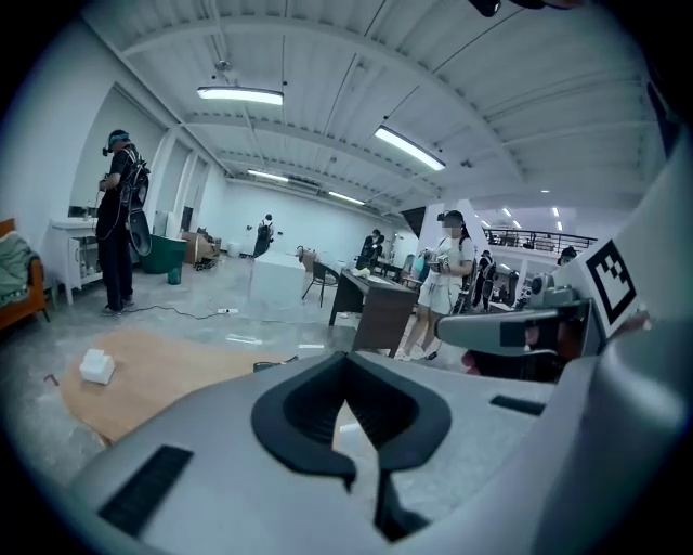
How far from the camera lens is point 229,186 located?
3.98 metres

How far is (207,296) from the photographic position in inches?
69.13

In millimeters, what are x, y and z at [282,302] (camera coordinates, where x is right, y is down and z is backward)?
(-924, 412, -2266)

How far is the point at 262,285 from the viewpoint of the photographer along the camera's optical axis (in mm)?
2132

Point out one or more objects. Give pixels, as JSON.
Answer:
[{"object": "tabletop", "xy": [164, 381]}]

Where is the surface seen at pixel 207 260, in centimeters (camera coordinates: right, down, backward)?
(-301.4, -30.2, -293.7)

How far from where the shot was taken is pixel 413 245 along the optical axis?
4.67 metres

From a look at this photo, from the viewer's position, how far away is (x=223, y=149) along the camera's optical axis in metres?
2.90

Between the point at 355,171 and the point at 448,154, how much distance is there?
2.15 m

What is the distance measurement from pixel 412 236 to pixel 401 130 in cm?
315.3

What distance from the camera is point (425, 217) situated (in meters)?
3.88

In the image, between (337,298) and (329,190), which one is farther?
(329,190)

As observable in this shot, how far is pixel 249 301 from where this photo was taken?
6.579 feet

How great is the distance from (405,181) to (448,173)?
0.90m

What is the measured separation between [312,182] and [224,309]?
4098 mm

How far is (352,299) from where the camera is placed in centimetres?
191.8

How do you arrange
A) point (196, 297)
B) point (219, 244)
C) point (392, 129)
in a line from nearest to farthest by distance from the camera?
point (196, 297), point (392, 129), point (219, 244)

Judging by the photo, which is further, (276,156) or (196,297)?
(276,156)
